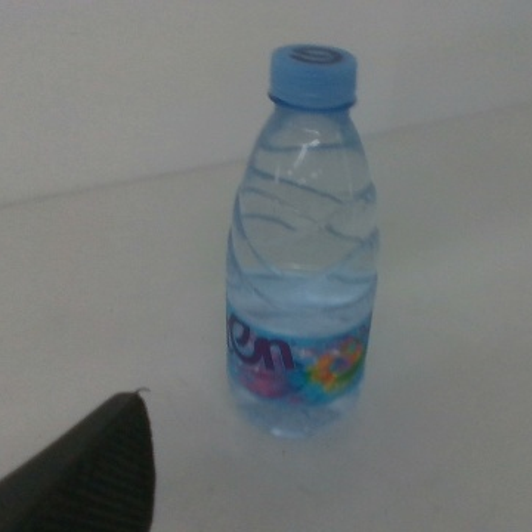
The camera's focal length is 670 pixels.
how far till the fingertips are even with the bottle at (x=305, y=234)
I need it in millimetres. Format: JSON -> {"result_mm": 135}
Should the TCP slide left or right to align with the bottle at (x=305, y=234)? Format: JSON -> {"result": "left"}
